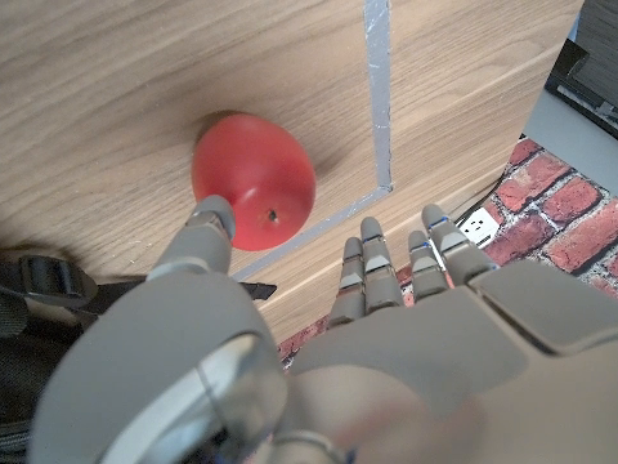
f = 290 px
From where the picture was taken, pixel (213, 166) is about 0.16 m away.
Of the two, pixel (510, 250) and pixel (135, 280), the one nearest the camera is pixel (135, 280).
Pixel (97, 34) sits 0.14 m from the camera.
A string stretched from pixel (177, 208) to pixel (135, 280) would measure 0.08 m.
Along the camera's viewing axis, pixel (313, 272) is 0.40 m out.
